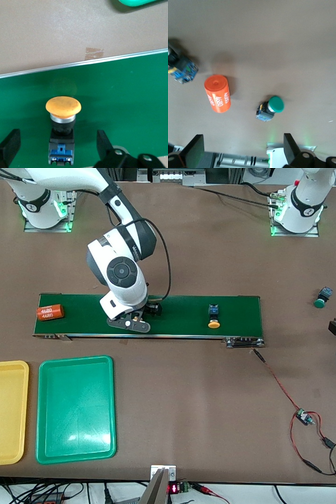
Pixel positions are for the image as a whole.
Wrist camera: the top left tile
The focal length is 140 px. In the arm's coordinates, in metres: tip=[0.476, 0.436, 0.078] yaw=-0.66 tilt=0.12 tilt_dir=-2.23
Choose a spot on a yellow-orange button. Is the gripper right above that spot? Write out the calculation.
Yellow-orange button: pixel (62, 126)
Going straight down, the gripper lands at: (59, 133)
Gap right in the picture ≈ 0.003 m
Gap up in the picture ≈ 0.017 m
Picture right, in the arm's axes = (cos(yaw), sin(yaw)) = (cos(-0.66), sin(-0.66)) = (0.790, -0.613)
Picture up, in the arm's axes = (-sin(yaw), cos(yaw)) = (0.613, 0.790)
Move = gap right * picture right + gap up * picture up = 0.003 * (0.790, -0.613) + 0.017 * (0.613, 0.790) = (0.013, 0.012) m
Target = tip + move = (0.476, 0.436) + (0.013, 0.012) = (0.489, 0.448) m
Distance to move = sqrt(0.013^2 + 0.012^2) = 0.018 m
Lined up (within 0.02 m)? 0.018 < 0.02, so yes
